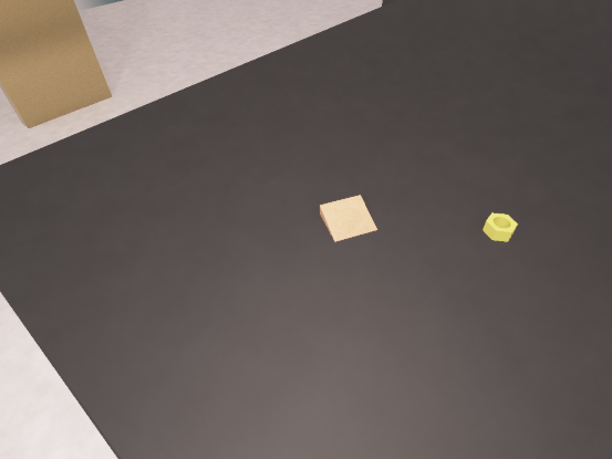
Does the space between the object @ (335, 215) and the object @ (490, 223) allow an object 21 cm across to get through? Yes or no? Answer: No
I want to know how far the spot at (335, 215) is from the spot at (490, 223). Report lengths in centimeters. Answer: 19 cm
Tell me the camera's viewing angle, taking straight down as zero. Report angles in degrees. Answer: 45 degrees
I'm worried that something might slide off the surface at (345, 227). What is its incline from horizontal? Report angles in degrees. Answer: 16 degrees
